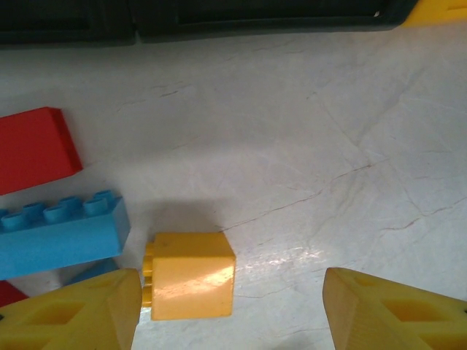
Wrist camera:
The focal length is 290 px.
Operator: Cutting away the image from the top down, is the blue brick at (62,233) gone before the red brick at (36,149)?
Robot: no
Operator: To extend this photo's scene beyond the gripper, continuing away from the red brick at (36,149), should I add canvas on the left or right edge?
Robot: right
Operator: Taking the top-left corner as the origin, which would have the maximum y pixel coordinate, the blue brick at (62,233) or the red brick at (36,149)?
Robot: the blue brick
